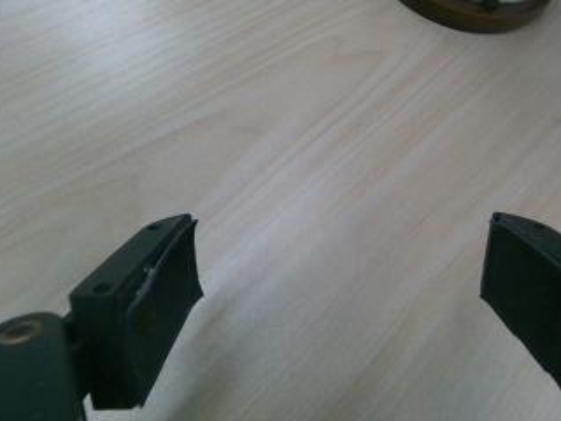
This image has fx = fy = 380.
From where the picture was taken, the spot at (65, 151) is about 15 centimetres away.
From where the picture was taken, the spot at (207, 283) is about 14 centimetres away.
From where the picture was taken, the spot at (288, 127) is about 17 centimetres away.
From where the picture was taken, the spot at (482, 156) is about 17 centimetres away.
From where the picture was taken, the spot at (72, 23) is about 19 centimetres away.
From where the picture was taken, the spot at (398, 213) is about 15 centimetres away.
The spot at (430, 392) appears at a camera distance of 12 centimetres.
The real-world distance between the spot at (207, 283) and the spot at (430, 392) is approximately 8 centimetres.
